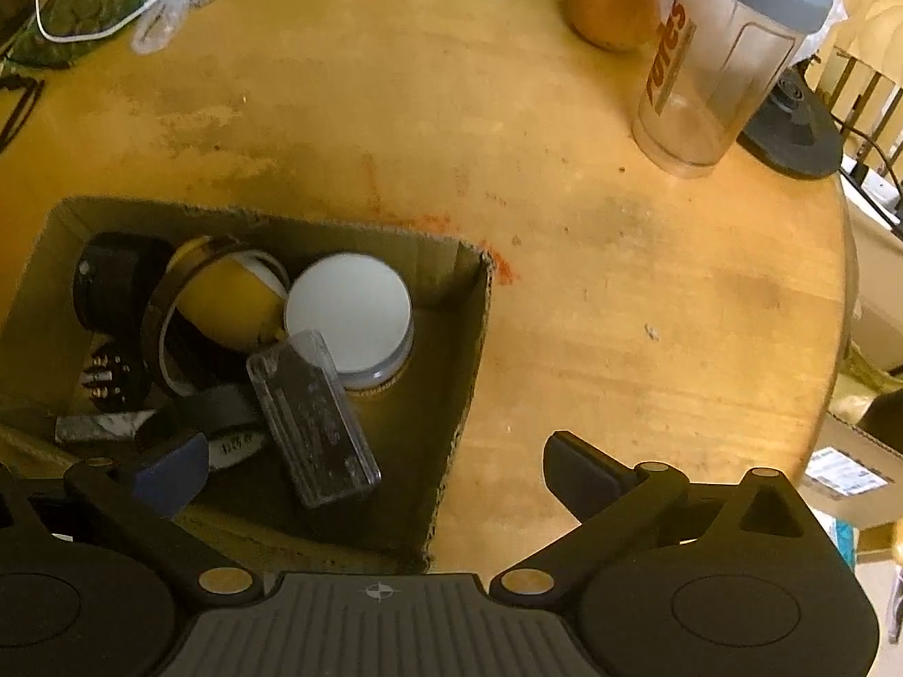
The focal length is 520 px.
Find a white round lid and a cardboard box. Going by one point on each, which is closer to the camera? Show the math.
White round lid: at (348, 296), depth: about 21.7 cm
Cardboard box: at (367, 529), depth: about 23.9 cm
Compare the depths: 21.7 < 23.9
Closer to the camera: white round lid
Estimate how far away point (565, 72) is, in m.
0.354
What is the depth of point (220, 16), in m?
0.414
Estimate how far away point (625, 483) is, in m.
0.093
